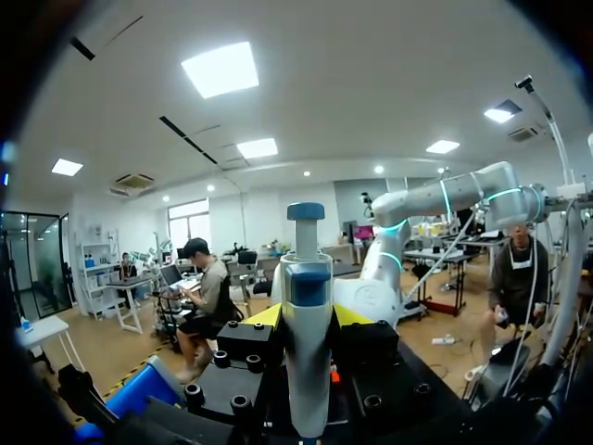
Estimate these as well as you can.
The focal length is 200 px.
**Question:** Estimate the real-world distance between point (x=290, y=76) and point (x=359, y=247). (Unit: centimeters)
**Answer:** 431.4 centimeters

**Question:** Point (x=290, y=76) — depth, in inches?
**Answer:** 56.8 inches

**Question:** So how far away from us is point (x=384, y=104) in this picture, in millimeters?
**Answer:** 1981 millimeters

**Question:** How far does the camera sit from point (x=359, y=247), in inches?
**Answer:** 196.8 inches

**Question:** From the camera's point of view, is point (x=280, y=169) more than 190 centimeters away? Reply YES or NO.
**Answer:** YES

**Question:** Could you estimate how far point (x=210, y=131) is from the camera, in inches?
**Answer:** 83.8 inches

